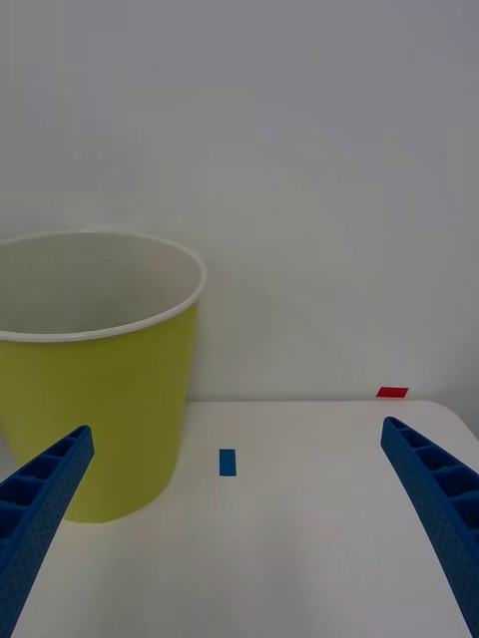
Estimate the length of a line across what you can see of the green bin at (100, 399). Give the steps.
Physical size ≈ 28.5 cm
Edges: (103, 232), (103, 521)
Apparent size = 521 − 232 = 289 px
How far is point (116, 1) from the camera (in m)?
0.318
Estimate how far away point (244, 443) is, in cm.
47.4
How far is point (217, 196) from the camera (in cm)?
40.3
